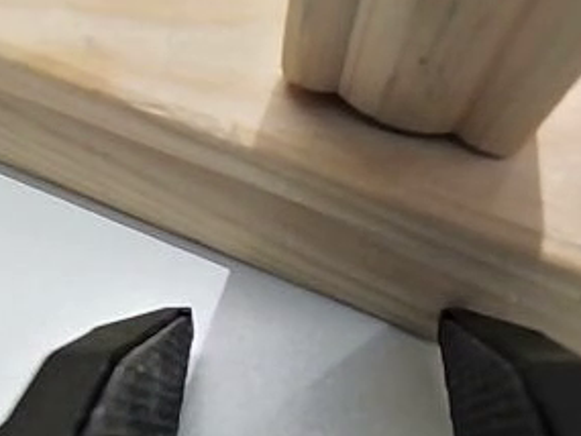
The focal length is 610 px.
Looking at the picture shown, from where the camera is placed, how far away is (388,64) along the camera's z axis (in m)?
0.088

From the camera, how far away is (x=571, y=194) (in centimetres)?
8.7

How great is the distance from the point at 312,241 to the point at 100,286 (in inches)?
1.66

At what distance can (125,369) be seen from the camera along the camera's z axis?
71 millimetres

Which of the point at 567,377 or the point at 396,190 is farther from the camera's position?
the point at 396,190

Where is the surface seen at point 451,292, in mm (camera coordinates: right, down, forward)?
(25, 11, 93)

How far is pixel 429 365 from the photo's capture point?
0.343 feet

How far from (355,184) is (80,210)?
0.211 feet

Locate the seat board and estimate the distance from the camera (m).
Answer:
[80,47], 0.106 m

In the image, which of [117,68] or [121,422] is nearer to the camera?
[121,422]

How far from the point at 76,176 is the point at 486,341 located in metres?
0.085

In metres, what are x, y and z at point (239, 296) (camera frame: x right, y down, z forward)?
(-0.010, 0.015, 0.115)

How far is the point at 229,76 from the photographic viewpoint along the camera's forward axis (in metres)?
0.101

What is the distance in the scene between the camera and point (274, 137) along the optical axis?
96mm

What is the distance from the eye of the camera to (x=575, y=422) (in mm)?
58

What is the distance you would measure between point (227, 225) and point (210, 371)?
2.6cm

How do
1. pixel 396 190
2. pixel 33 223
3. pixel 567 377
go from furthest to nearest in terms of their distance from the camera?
pixel 33 223
pixel 396 190
pixel 567 377

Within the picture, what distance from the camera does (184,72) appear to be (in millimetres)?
102
